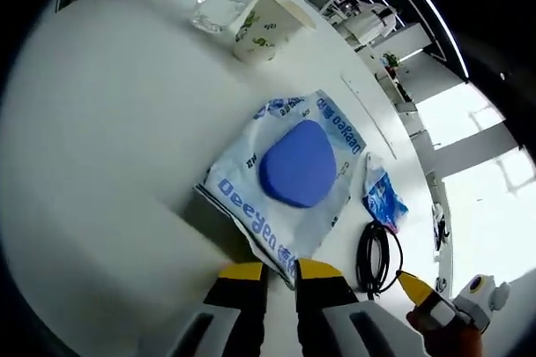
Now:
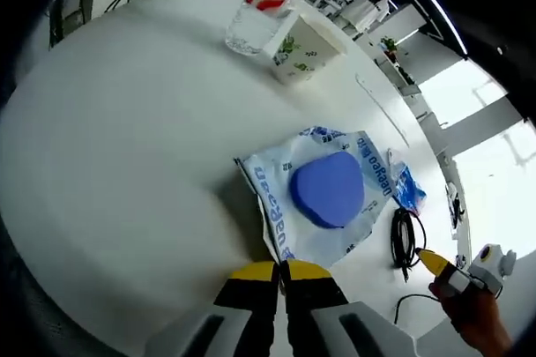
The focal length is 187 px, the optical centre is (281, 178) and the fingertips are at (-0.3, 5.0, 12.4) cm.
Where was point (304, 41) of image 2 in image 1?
[265, 15]
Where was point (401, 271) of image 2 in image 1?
[366, 296]
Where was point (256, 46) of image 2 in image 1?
[219, 22]
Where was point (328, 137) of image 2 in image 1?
[286, 108]
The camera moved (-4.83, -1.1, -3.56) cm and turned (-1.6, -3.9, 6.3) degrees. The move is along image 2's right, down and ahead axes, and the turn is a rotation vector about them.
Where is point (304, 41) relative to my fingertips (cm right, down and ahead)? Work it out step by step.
Match in image 1: (265, 15)
Lens distortion: too large to triangulate
Estimated depth ≈ 15.5 cm
Right of the camera ≈ 2.4 cm
Down from the camera ≈ -14.3 cm
From the fingertips = (right, down, depth) − fingertips = (2.4, -14.3, 15.5) − (-0.3, 5.0, 12.4) = (2.7, -19.3, 3.1) cm
Between the fingers? no
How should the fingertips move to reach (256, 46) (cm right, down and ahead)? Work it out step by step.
Match in image 1: (219, 22)
Lens distortion: too large to triangulate
Estimated depth ≈ 18.3 cm
Right of the camera ≈ -3.0 cm
Down from the camera ≈ -16.1 cm
From the fingertips = (right, down, depth) − fingertips = (-3.0, -16.1, 18.3) − (-0.3, 5.0, 12.4) = (-2.7, -21.1, 5.9) cm
Between the fingers? no
